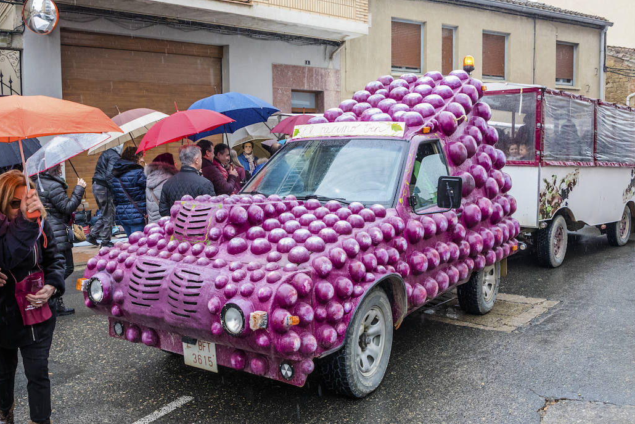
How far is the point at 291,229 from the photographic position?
13.6 ft

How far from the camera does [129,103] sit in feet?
43.7

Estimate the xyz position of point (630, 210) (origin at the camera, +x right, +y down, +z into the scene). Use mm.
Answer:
(5912, -23, 11354)

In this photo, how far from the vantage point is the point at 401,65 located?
1801 cm

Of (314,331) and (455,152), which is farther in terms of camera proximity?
(455,152)

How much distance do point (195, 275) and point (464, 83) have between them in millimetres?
3698

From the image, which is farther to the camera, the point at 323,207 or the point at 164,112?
the point at 164,112

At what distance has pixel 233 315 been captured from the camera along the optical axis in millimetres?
3506

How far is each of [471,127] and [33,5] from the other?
9037 mm

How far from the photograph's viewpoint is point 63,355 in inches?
212

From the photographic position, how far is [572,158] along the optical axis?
9103 mm

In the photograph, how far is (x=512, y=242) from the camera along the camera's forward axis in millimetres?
6539

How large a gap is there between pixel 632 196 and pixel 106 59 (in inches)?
429

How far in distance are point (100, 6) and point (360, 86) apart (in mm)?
7412

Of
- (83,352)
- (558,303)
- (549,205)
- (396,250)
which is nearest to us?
(396,250)

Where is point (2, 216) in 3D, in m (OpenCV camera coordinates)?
(-1.68, 0.03, 3.25)

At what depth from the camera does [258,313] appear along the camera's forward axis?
11.3 ft

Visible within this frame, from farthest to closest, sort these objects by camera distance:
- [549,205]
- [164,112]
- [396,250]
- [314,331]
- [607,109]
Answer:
[164,112]
[607,109]
[549,205]
[396,250]
[314,331]

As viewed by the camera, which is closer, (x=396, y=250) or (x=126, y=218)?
(x=396, y=250)

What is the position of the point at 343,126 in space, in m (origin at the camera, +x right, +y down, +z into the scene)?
(0.23, -0.77, 5.51)

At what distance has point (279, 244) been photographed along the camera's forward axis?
3930 millimetres

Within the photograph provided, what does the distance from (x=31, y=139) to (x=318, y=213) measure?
4122 millimetres

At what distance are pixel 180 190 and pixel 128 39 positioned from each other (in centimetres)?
798
